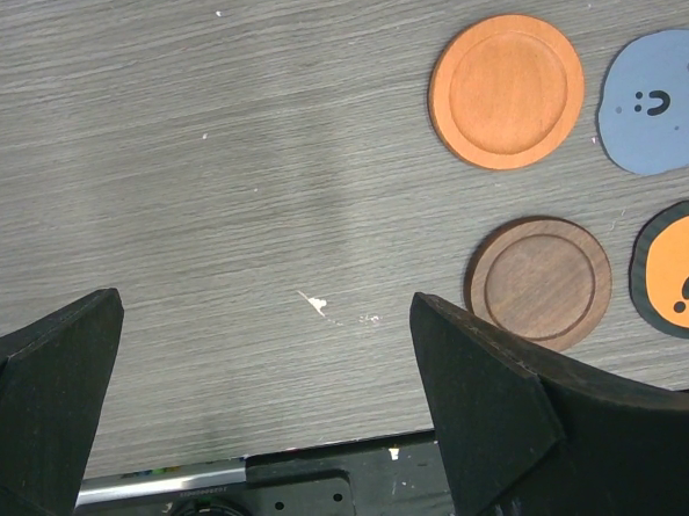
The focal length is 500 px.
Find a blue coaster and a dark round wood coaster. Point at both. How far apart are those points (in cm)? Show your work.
Blue coaster: at (674, 80), depth ≈ 29.5 cm
Dark round wood coaster: at (538, 286), depth ≈ 31.2 cm
Gap in the image plane ≈ 14.4 cm
Depth gap = 31.2 - 29.5 = 1.7 cm
Distance = √(gap in the image plane² + depth gap²) = √(14.4² + 1.7²) = 14.5 cm
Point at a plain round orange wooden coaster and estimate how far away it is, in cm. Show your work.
Pixel: (507, 80)
Edge pixels: (450, 149), (563, 36)
Size in the image = √((563 - 450)² + (149 - 36)²) = 160 px
Physical size ≈ 9.0 cm
Distance from the camera = focal length × physical size / size in the image = 500 × 9.0 / 160 = 28.1 cm
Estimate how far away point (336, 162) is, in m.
0.310
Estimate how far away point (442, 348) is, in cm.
12.1
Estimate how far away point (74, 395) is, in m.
0.114
